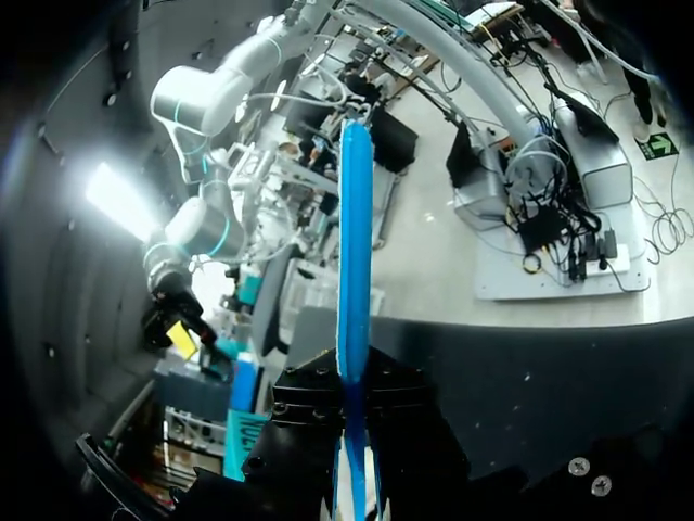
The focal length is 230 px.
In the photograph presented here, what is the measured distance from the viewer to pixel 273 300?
1.303 meters

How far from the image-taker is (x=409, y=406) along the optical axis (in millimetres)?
73

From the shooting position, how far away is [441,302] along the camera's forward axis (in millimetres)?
1148

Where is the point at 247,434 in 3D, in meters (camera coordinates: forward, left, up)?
(0.438, 0.280, -0.443)

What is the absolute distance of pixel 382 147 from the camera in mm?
1861

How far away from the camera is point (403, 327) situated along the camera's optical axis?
0.300m

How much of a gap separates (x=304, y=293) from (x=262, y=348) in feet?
1.766

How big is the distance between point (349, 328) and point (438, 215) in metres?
1.485

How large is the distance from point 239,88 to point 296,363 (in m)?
0.683

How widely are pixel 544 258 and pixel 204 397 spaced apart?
7.432 feet

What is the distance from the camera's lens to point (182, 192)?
3093 millimetres

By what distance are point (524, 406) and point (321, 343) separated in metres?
0.444

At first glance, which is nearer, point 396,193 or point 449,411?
point 449,411

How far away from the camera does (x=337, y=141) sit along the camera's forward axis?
1920 mm

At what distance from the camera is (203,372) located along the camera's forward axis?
58.14 inches

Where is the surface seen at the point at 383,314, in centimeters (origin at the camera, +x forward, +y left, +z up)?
(155.8, -20.5, -32.5)

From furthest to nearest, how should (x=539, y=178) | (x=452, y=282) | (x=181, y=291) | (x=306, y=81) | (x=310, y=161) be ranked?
(x=306, y=81), (x=310, y=161), (x=452, y=282), (x=539, y=178), (x=181, y=291)

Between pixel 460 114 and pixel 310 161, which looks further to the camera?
pixel 310 161

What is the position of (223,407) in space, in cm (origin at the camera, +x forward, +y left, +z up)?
(134.7, 102.4, -110.8)

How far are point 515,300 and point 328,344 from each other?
0.783m

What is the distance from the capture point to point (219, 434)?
2.576 meters

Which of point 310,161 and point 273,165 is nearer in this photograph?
point 273,165

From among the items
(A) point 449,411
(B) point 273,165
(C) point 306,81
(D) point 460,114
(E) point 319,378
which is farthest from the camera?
(C) point 306,81
